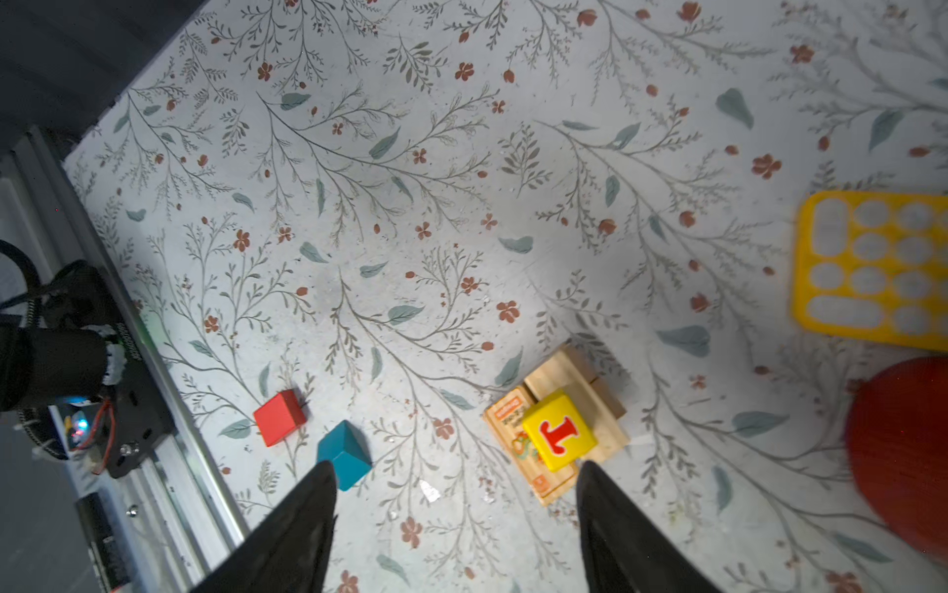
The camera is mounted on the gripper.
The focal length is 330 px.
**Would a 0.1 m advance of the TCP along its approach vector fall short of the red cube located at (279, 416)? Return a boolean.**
True

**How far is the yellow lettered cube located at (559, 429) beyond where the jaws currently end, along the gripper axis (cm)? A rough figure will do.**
6

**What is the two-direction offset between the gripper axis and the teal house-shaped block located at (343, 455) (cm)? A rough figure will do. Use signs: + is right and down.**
-8, 13

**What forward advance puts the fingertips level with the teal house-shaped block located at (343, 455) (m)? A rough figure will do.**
0.11

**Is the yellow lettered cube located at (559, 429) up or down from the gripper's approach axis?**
down

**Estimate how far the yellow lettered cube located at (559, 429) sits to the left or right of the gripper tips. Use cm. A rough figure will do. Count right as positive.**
6

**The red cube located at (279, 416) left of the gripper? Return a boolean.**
True

